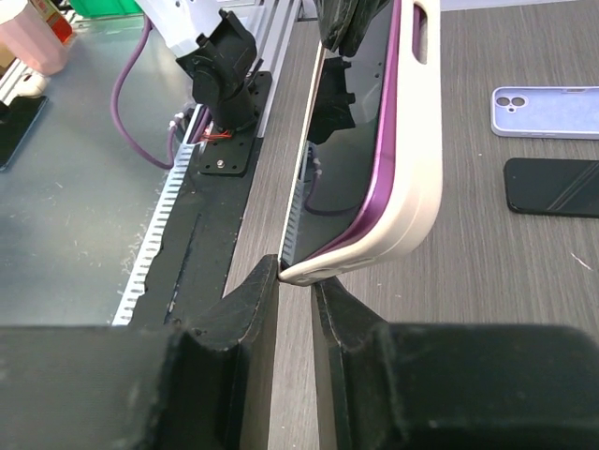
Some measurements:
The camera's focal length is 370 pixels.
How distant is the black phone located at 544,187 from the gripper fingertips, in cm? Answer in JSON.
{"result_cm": 37.7}
